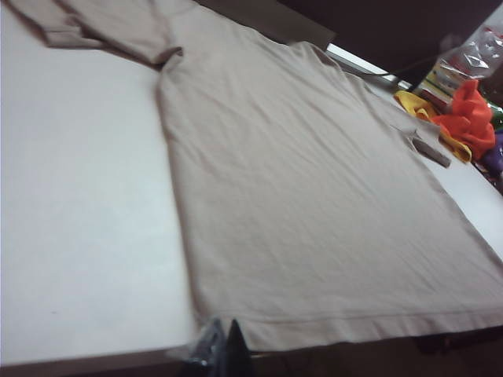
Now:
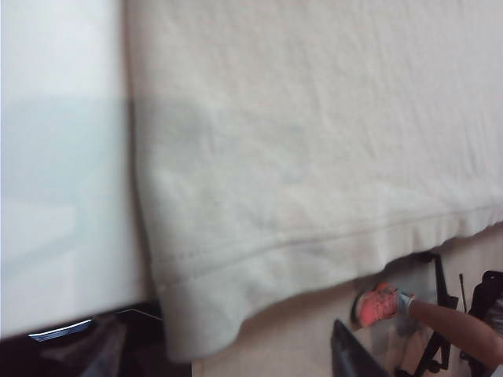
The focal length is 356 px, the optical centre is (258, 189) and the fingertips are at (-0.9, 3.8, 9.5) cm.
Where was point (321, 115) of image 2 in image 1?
[279, 264]
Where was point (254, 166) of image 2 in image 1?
[245, 286]
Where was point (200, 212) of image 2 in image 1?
[220, 299]
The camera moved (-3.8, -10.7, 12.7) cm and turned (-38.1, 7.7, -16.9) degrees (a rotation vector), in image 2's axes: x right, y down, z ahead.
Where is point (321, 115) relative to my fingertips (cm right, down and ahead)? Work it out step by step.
In image 1: (279, 264)
Lens distortion: small
Corrected for the turn = (279, 264) rotated by (38.1, -7.7, 16.9) degrees = (243, 13)
Disparity in y = 13 - 115 = -102 px
Pixels from centre = 13 - 189 = -176 px
Depth = (focal length × move down - pixels from centre × move ahead) / disparity = (356 × (-10.7) - (-176) × 12.7) / (-102) = (-3809.2 - (-2235.2)) / (-102) = -1574 / (-102) = 15.4 cm
Right of the camera = (x - centre x) × depth / focal length = (321 - 258) × 15.4 / 356 = 2.7 cm
Down from the camera = (y - centre y) × depth / focal length = (115 - 189) × 15.4 / 356 = -3.2 cm
Offset = (right, down, depth) - fingertips = (2.7, -3.2, 15.4) - (-0.9, 3.8, 9.5) = (3.6, -7.0, 5.9) cm
If I closed now, would that point be between the fingertips? no
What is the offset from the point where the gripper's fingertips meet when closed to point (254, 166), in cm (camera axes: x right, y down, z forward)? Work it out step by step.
In image 1: (245, 286)
Lens distortion: small
Corrected for the turn = (245, 286) rotated by (38.1, -7.7, 16.9) degrees = (201, 25)
Disparity in y = 25 - 166 = -141 px
Pixels from centre = 25 - 189 = -164 px
Depth = (focal length × move down - pixels from centre × move ahead) / disparity = (356 × (-10.7) - (-164) × 12.7) / (-141) = (-3809.2 - (-2082.8)) / (-141) = -1726.4 / (-141) = 12.2 cm
Right of the camera = (x - centre x) × depth / focal length = (254 - 258) × 12.2 / 356 = -0.1 cm
Down from the camera = (y - centre y) × depth / focal length = (166 - 189) × 12.2 / 356 = -0.8 cm
Offset = (right, down, depth) - fingertips = (-0.1, -0.8, 12.2) - (-0.9, 3.8, 9.5) = (0.8, -4.6, 2.7) cm
If I closed now, would that point be between the fingertips? no
